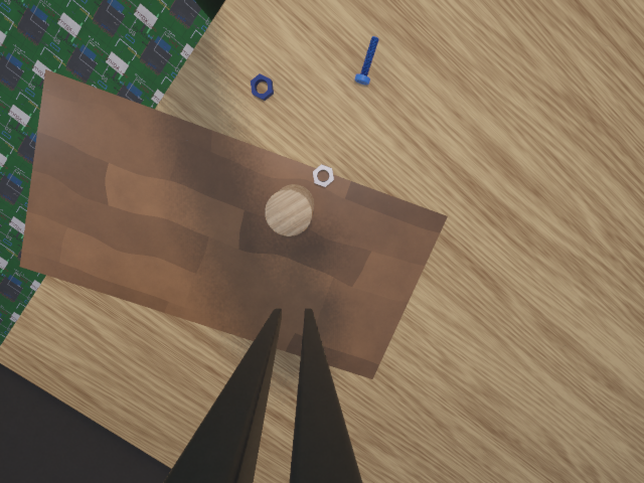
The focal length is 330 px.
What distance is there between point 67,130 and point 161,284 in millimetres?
239

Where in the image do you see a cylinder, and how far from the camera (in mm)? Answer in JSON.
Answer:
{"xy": [290, 210], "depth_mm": 387}

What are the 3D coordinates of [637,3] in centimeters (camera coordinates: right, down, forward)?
(37.7, -28.4, 39.6)

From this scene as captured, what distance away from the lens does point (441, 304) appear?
497 mm

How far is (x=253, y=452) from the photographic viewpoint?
0.075m

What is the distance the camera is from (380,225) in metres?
0.466

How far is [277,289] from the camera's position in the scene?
492 millimetres

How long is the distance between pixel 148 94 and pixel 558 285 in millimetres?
1353

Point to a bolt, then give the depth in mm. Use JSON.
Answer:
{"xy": [367, 62], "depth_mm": 404}

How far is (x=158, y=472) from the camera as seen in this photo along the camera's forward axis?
0.569 metres

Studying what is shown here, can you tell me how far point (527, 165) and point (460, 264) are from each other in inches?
6.24

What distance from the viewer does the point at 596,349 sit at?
51.2 cm

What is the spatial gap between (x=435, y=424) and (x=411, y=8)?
61.0 centimetres

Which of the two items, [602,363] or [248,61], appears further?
[602,363]

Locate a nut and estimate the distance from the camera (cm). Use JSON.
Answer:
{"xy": [323, 182], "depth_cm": 43.9}

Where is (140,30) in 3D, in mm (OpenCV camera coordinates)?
(-631, -733, 1151)

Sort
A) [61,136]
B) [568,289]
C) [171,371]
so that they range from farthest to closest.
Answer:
1. [171,371]
2. [568,289]
3. [61,136]

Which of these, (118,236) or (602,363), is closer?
(118,236)

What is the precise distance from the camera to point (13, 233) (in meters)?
1.341

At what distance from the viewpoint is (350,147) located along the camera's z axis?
1.449ft
